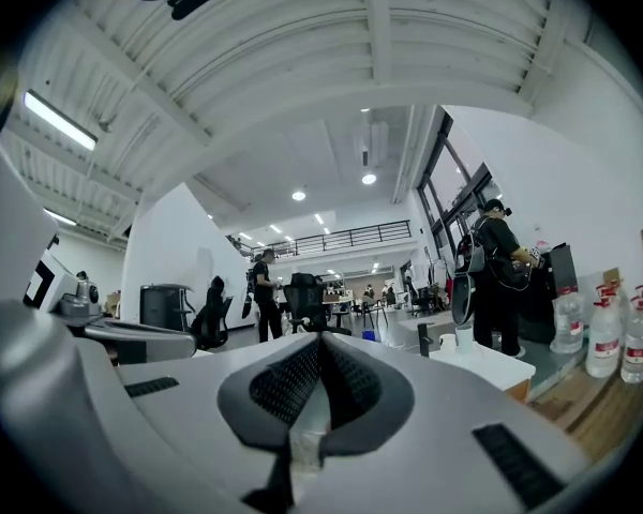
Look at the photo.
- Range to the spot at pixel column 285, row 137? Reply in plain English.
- The depth is 15.1 feet.
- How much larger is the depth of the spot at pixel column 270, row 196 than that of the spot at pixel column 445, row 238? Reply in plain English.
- It's 9.1 feet farther away.
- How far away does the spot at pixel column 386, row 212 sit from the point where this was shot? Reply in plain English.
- I'd estimate 22.8 feet.
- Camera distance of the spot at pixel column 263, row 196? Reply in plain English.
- Its depth is about 23.5 feet.
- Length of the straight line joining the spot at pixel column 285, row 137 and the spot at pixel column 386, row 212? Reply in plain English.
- 16.9 feet
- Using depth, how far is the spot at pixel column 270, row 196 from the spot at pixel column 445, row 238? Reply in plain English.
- That's roughly 24.1 feet.
